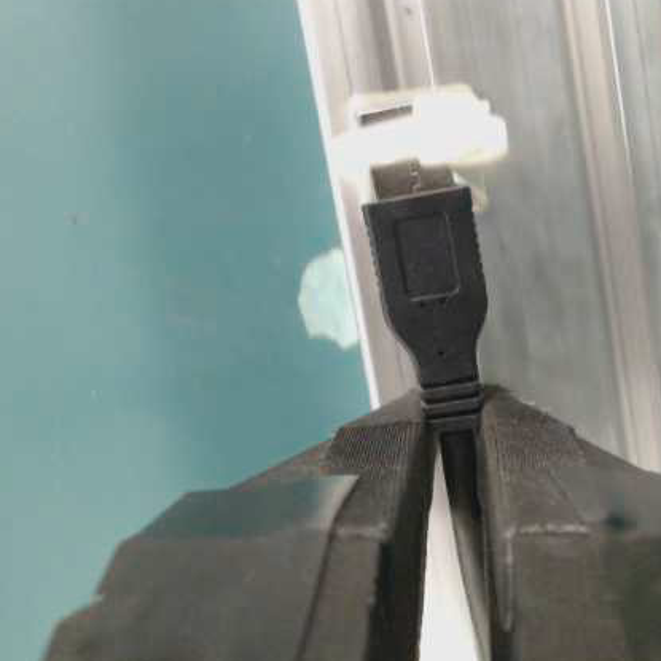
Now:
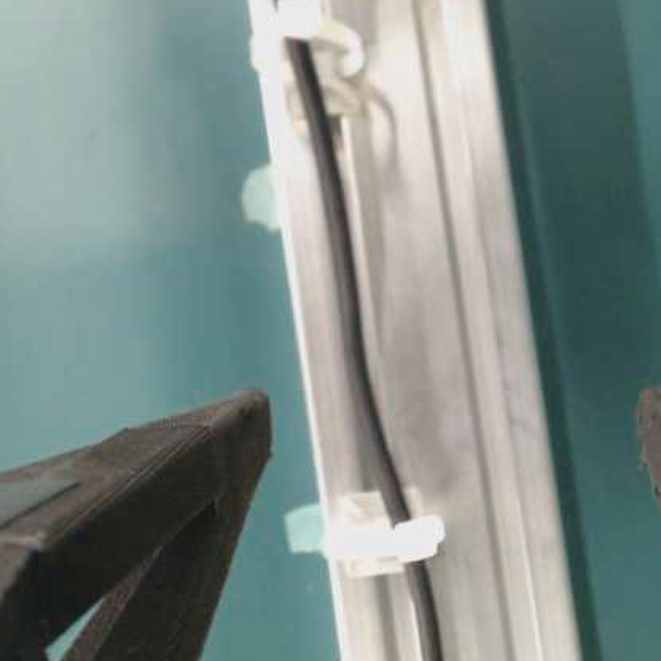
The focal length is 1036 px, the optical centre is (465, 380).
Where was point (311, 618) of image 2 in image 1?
out of view
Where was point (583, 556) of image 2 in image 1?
out of view
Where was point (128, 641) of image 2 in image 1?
on the gripper
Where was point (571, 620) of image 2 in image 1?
out of view
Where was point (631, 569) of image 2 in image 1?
out of view
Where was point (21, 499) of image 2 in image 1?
on the gripper
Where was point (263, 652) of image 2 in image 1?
out of view
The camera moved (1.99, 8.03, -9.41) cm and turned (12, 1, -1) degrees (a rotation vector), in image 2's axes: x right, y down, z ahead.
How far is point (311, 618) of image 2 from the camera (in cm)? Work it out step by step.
Same point in image 1: out of view, so can't triangulate
Estimated depth ≈ 28.4 cm
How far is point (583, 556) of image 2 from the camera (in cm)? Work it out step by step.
Same point in image 1: out of view, so can't triangulate
Estimated depth ≈ 29.1 cm
